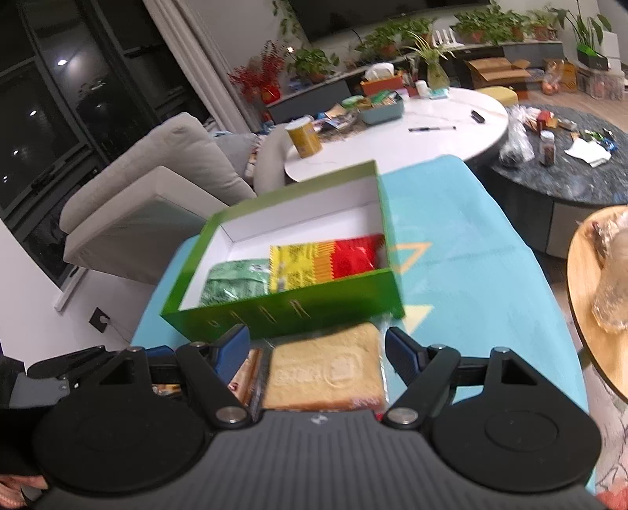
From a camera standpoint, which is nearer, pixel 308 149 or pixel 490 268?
pixel 490 268

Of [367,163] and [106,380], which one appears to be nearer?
[106,380]

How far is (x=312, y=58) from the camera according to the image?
1.809m

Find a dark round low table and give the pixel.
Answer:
(569, 181)

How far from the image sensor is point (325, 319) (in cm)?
27.2

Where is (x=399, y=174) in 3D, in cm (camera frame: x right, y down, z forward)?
(13.2, -13.7, 43.6)

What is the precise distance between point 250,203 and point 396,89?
0.885m

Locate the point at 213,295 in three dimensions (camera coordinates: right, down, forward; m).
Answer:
(-0.122, 0.041, 0.330)

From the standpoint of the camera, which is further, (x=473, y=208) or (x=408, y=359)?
(x=473, y=208)

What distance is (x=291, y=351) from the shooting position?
258mm

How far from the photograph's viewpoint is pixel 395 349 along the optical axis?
0.369ft

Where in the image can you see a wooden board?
(585,314)

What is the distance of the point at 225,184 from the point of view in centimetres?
65.4

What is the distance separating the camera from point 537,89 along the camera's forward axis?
1440 millimetres

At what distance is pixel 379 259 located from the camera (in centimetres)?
29.6

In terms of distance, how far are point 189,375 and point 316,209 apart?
37.0cm

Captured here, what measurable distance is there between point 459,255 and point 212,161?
546 millimetres

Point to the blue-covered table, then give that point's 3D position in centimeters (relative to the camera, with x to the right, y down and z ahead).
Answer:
(471,275), at (15.3, 1.4, 26.0)

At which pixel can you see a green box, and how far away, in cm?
[283,310], 26.9 cm

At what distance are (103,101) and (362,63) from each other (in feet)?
6.117

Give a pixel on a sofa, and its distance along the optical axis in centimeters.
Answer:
[157,177], 48.6 centimeters

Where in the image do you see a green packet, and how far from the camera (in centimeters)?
[232,286], 33.1 centimeters

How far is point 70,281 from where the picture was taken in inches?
33.84
